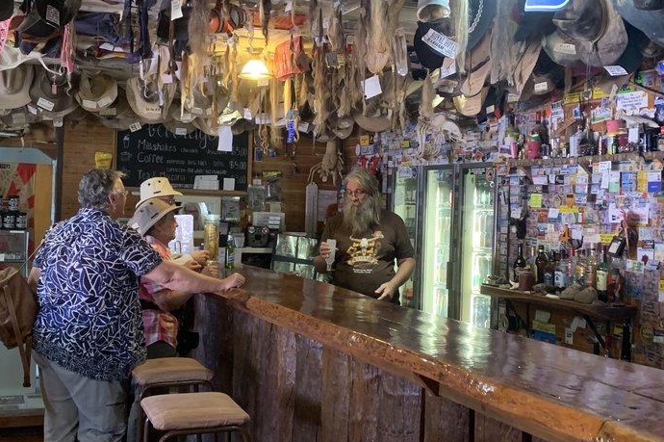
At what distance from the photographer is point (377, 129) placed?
283 inches

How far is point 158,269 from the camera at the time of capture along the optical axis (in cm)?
294

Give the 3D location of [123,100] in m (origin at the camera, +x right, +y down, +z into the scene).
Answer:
(-2.26, -1.30, 7.63)

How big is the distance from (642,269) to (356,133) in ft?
14.6

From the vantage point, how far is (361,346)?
2.17m

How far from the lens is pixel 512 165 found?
5.86m

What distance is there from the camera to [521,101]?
18.8 ft

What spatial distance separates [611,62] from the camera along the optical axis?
3911 millimetres

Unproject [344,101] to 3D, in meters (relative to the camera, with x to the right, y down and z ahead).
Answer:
(0.10, -0.90, 5.29)

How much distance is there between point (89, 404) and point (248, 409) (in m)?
0.77

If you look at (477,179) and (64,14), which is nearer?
(64,14)

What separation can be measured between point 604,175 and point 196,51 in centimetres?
297

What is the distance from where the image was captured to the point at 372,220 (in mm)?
4686

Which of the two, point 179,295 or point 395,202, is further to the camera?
point 395,202

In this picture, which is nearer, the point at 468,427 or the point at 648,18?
the point at 468,427

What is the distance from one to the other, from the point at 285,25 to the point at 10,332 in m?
3.01

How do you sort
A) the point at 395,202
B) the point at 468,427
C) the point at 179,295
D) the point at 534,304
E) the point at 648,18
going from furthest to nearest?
1. the point at 395,202
2. the point at 534,304
3. the point at 179,295
4. the point at 648,18
5. the point at 468,427

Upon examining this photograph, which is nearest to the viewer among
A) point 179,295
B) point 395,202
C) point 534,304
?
point 179,295

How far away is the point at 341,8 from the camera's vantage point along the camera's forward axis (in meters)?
3.93

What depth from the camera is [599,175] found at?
509 centimetres

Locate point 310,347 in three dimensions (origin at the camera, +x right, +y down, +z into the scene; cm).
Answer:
(-9, 53, 294)

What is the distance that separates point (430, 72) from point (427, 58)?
0.37m

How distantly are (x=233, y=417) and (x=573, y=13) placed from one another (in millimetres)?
2501
